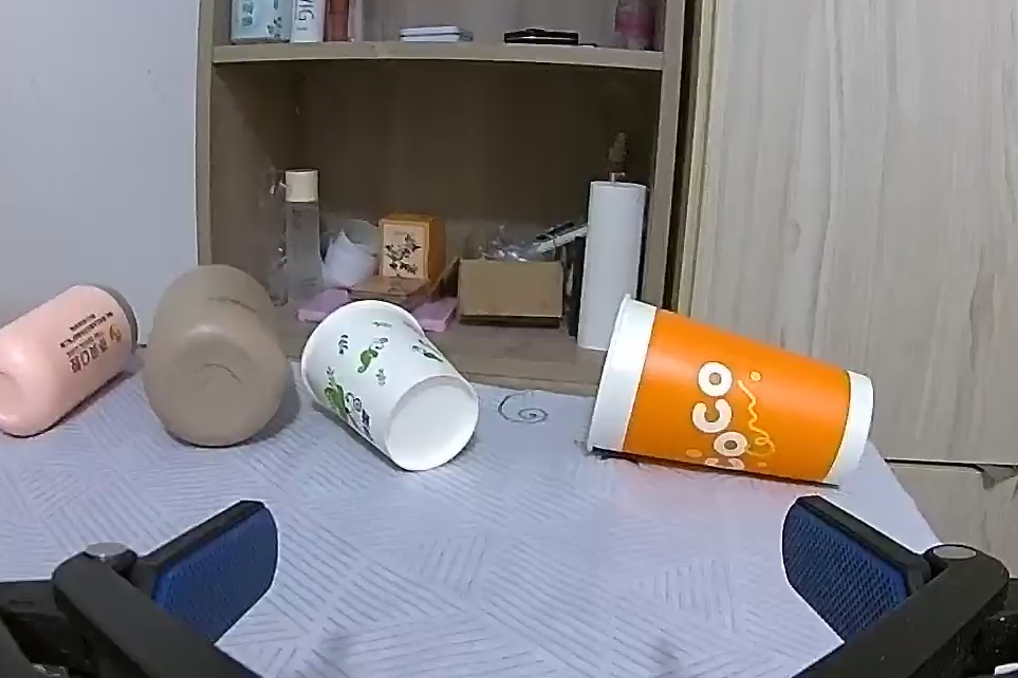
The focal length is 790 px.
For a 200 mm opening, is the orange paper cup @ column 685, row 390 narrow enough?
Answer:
yep
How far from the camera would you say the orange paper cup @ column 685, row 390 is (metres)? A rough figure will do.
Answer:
Estimated at 0.37 m.
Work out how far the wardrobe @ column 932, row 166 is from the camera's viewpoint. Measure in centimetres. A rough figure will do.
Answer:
Approximately 64 cm.
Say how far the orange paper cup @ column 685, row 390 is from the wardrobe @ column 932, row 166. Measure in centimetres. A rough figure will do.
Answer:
Around 44 cm.
